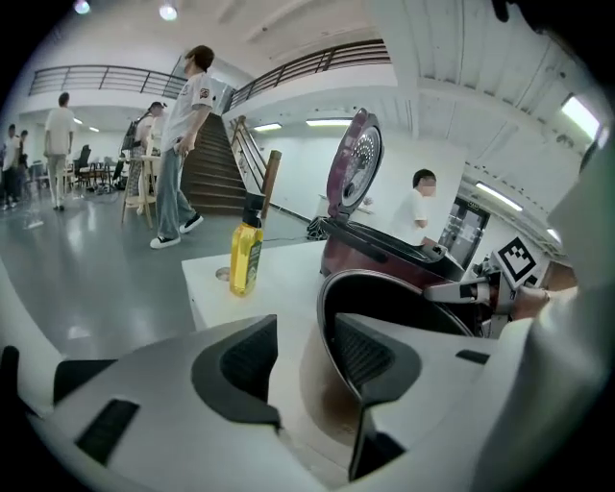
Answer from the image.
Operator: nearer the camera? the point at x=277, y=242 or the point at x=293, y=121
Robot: the point at x=277, y=242
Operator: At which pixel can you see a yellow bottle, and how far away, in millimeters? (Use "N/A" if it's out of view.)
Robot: x=246, y=253, 252 millimeters
